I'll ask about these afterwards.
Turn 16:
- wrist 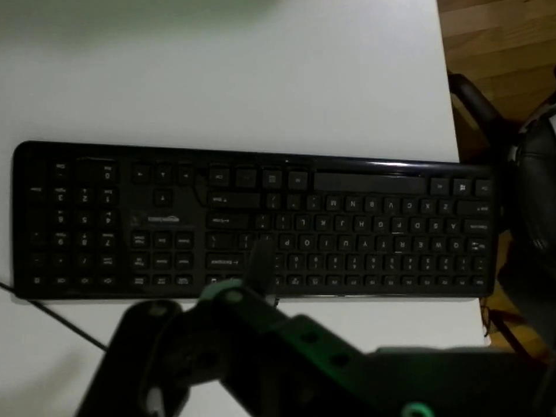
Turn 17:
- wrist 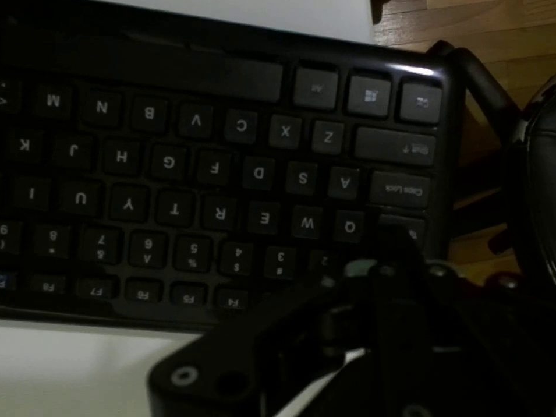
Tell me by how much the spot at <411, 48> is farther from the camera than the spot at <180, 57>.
73.5 centimetres
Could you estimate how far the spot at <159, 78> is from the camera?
18.0 centimetres
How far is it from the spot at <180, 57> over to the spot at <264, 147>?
5.0 centimetres
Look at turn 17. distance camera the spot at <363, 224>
18.7 centimetres
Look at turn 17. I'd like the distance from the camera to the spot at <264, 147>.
18.5 centimetres
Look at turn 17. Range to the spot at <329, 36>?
19.4 centimetres
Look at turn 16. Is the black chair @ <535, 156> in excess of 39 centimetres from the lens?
yep
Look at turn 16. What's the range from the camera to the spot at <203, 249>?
39.8 centimetres
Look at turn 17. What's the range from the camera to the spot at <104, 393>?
21.1 centimetres
